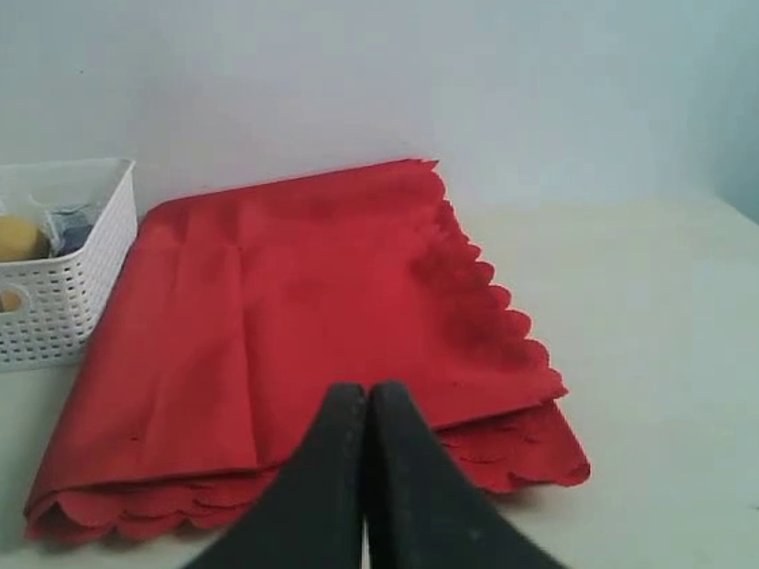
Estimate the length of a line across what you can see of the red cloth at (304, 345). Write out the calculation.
Actual size ≈ 30.5 cm
Edges: (78, 374), (529, 317)
Size in pixels = sqrt((529 - 78)^2 + (374 - 317)^2) = 455 px
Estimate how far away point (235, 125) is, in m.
0.66
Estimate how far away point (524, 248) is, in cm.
62.8
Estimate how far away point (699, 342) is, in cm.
48.9
